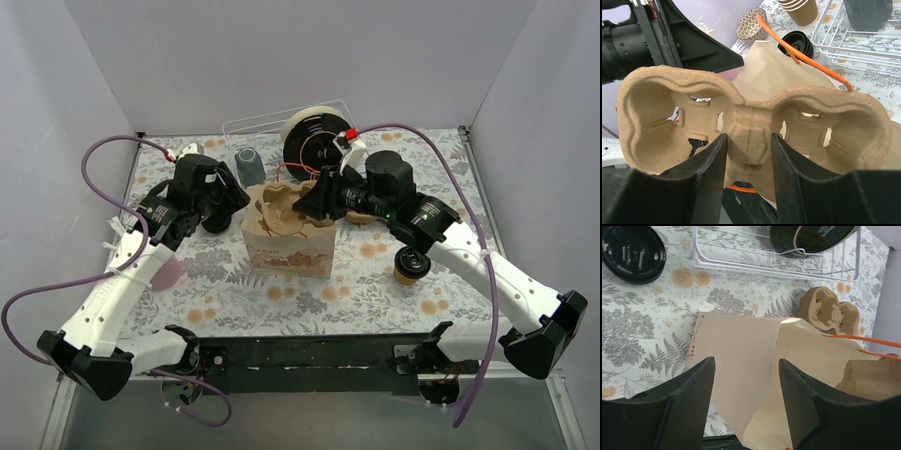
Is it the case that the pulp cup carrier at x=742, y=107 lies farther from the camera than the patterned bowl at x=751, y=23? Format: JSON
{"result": false}
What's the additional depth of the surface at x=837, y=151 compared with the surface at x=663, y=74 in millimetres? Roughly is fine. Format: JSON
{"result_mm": 38}
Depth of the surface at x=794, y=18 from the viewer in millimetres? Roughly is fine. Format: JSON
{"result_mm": 507}
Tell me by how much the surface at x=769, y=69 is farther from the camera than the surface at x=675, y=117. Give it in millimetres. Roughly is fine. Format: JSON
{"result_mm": 78}
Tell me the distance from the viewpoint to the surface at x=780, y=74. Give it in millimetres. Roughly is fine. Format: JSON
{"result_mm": 260}
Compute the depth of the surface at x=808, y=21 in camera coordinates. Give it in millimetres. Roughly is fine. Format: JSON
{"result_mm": 508}
